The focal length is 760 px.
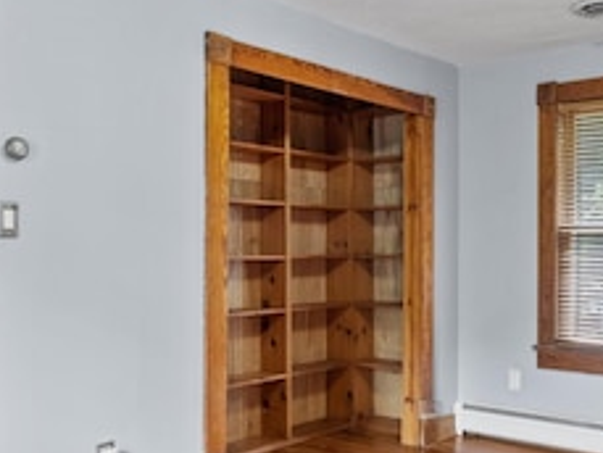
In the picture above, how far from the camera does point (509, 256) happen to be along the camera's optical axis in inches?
185

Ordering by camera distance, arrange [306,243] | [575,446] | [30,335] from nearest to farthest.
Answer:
[30,335]
[575,446]
[306,243]

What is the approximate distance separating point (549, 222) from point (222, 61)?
220cm

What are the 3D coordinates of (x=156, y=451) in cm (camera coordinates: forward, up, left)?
(328, -96, 59)

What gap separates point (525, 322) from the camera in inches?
182

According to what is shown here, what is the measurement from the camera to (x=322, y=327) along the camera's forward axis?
5.35m

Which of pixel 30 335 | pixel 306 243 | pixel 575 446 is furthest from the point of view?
pixel 306 243

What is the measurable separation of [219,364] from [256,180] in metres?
1.74

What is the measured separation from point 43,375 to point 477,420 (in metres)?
2.88

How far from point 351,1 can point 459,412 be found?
268 centimetres

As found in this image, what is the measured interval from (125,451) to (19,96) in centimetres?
143

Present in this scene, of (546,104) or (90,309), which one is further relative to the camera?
(546,104)

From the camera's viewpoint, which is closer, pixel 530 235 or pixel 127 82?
pixel 127 82

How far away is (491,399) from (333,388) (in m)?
1.14

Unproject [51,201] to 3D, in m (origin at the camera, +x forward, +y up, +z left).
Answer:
(2.99, 0.08, 0.90)

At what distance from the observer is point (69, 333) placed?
119 inches

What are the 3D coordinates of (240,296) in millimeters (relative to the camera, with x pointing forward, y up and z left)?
(4829, -446, 352)

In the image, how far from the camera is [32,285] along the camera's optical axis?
293cm

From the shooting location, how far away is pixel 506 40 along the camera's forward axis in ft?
14.4

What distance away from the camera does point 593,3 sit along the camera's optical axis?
3650 millimetres

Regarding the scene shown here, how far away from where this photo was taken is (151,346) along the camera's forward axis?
3.27 metres

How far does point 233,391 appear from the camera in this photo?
15.5 feet

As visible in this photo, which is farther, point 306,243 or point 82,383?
point 306,243
